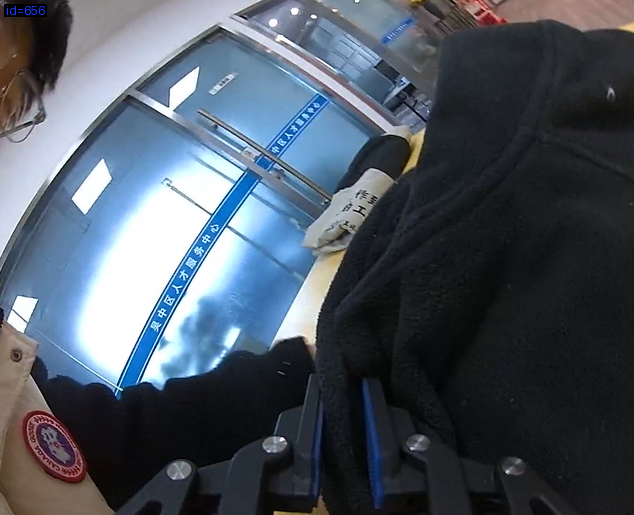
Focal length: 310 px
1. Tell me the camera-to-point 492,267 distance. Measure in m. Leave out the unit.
0.122
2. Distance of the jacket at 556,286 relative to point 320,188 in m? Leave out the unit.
2.061
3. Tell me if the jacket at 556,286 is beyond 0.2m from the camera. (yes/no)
No.
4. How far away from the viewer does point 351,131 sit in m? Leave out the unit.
2.426
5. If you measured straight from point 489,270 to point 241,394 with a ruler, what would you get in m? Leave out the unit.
0.193
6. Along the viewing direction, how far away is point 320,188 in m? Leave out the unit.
2.107
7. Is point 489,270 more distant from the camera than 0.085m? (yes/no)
Yes.
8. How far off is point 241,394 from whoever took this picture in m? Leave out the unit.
0.219
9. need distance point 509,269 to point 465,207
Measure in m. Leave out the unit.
0.037
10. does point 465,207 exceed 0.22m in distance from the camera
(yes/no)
No.
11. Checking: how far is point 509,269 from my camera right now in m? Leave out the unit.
0.122
